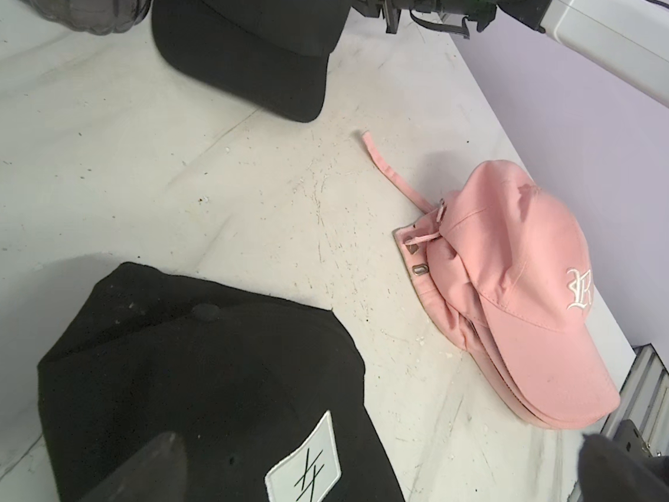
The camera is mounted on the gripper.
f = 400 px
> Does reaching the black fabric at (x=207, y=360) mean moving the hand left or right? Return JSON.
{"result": "left"}
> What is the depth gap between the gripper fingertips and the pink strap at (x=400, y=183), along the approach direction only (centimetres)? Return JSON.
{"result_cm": 39}
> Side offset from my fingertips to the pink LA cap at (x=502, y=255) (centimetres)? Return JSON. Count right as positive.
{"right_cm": 12}
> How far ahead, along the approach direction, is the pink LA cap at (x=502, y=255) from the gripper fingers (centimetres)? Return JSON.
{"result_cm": 29}
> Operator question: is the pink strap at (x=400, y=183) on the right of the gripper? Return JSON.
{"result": true}
